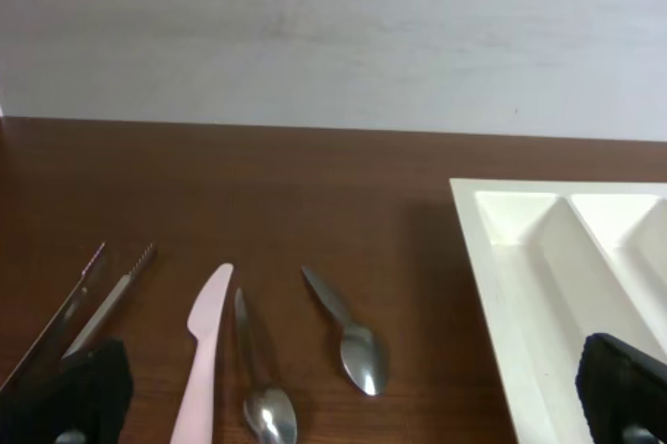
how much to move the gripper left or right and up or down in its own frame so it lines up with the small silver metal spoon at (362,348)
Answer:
Go 0.2 centimetres right and 13.9 centimetres down.
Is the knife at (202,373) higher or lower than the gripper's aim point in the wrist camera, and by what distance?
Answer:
Estimate: 15.6 centimetres down.
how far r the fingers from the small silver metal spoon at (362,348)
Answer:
Approximately 20.2 centimetres.
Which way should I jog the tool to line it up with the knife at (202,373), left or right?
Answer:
Left.
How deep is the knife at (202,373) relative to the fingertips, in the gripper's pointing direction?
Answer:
Around 14.2 centimetres forward.
